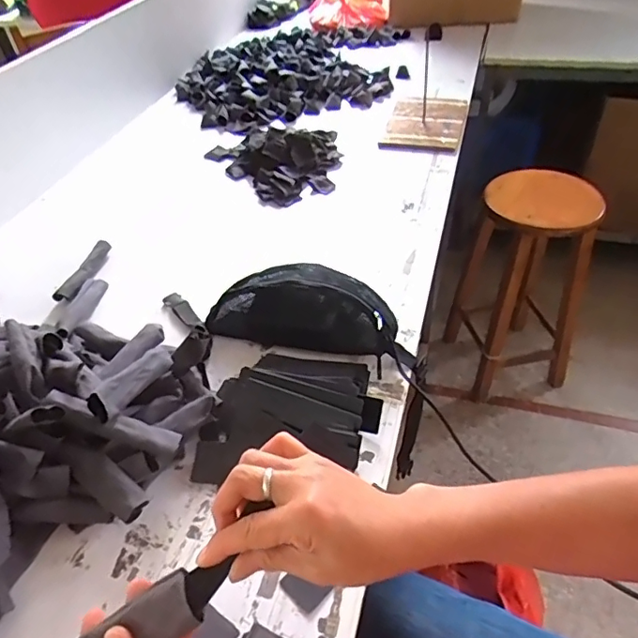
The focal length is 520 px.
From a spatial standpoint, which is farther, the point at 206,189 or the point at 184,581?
the point at 206,189

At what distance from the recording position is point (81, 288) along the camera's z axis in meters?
0.88

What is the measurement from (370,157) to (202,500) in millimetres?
870

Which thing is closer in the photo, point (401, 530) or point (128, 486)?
point (401, 530)

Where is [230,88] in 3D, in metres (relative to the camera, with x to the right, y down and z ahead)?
(-0.242, -0.630, 1.429)

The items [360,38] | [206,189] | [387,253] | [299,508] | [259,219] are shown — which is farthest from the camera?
[360,38]

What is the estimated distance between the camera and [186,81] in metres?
1.54

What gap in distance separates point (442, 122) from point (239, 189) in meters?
0.53

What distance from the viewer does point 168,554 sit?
1.861 ft

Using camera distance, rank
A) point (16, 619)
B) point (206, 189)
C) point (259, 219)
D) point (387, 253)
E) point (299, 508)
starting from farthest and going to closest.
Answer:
point (206, 189) > point (259, 219) > point (387, 253) > point (16, 619) > point (299, 508)

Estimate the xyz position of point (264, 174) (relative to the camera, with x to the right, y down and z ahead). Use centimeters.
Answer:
(-11.6, -30.5, 110.8)

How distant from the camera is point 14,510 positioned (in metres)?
0.55

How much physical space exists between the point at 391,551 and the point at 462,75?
1.49m

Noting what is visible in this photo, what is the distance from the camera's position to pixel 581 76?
1.56 m

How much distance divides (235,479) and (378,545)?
99 mm

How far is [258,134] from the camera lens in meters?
1.18

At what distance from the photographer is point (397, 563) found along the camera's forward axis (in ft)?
1.09

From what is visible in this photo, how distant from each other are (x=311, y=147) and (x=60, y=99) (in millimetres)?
652

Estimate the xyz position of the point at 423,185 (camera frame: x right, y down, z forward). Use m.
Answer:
(0.214, -0.274, 1.071)

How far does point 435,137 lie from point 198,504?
1.01 metres

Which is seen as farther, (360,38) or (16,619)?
(360,38)

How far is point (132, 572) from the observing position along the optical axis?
0.55 m

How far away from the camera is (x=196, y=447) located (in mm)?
642
